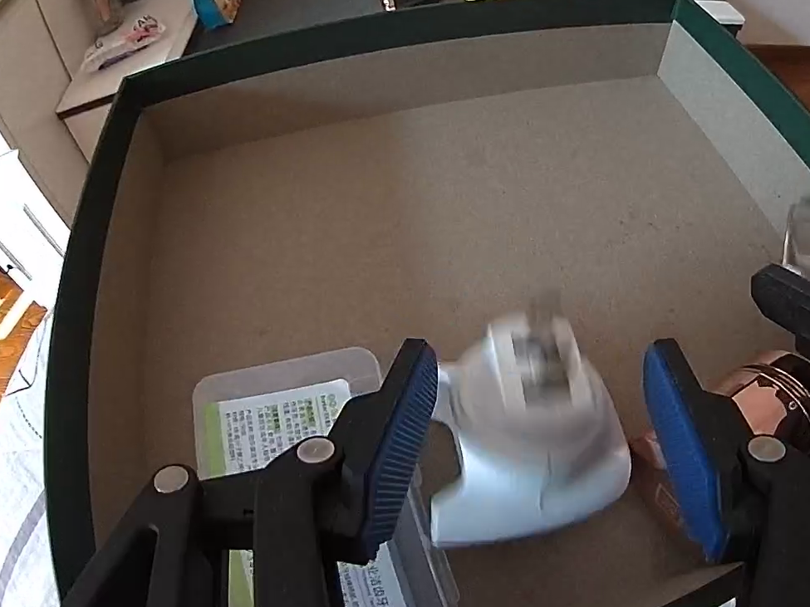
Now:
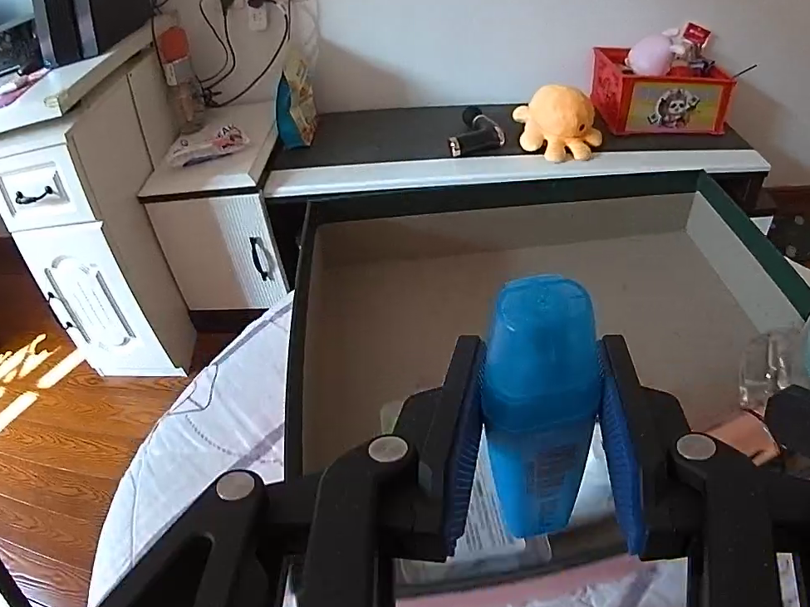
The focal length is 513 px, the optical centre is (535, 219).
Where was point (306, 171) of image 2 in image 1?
hidden
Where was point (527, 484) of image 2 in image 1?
moved
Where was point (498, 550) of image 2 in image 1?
out of view
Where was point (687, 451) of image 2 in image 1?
on the gripper
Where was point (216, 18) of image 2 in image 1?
out of view
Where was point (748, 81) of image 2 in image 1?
out of view
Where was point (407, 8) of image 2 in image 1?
out of view
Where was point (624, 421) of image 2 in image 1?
on the gripper
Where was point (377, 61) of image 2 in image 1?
out of view
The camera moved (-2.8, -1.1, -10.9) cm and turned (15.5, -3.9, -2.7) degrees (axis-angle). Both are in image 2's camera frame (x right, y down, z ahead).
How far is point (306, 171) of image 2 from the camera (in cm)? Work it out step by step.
In image 1: hidden, so can't triangulate
Depth by eye ≈ 100.5 cm
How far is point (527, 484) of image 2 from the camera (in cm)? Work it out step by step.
In image 1: it moved, so can't triangulate
Depth by eye ≈ 11.1 cm
